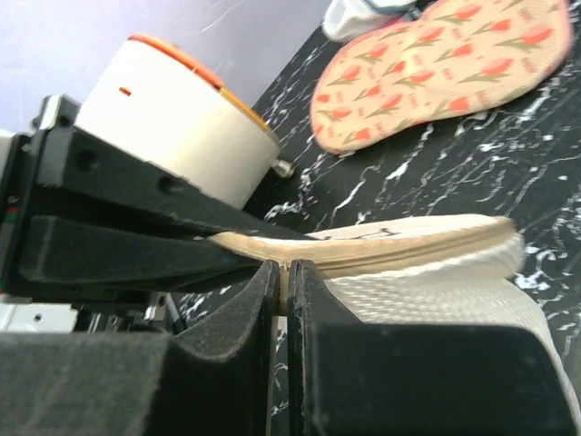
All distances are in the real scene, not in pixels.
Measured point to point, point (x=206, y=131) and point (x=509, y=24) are 35.2 cm apart.
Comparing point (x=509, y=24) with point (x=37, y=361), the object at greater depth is point (x=509, y=24).
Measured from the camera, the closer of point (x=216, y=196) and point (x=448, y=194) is point (x=448, y=194).
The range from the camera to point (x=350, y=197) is 48.9 cm.
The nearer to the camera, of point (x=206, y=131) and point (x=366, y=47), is point (x=206, y=131).
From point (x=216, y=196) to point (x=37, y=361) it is 46.7 cm.
